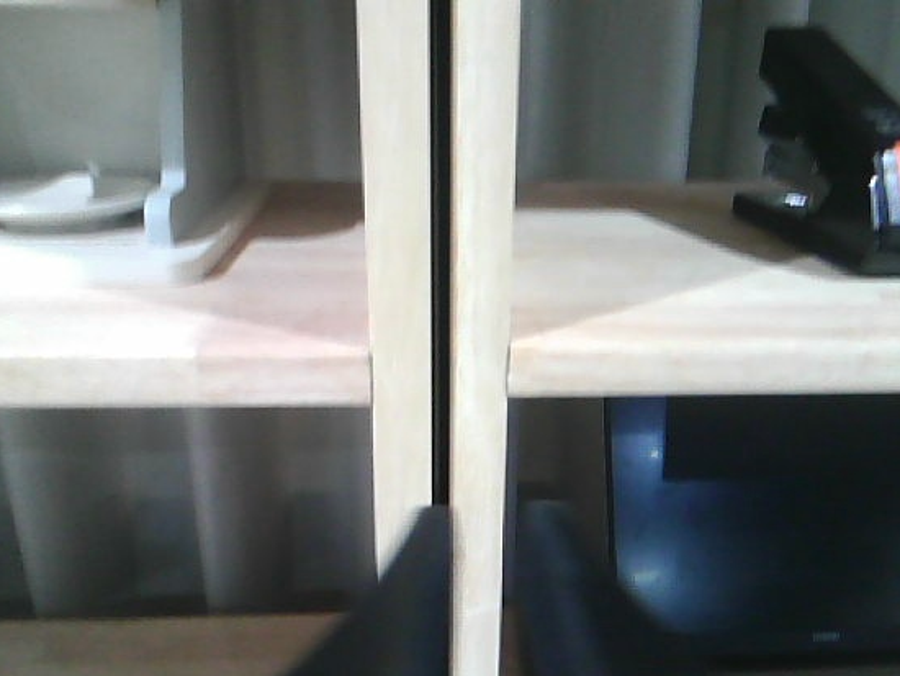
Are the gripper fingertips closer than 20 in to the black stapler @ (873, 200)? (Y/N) Y
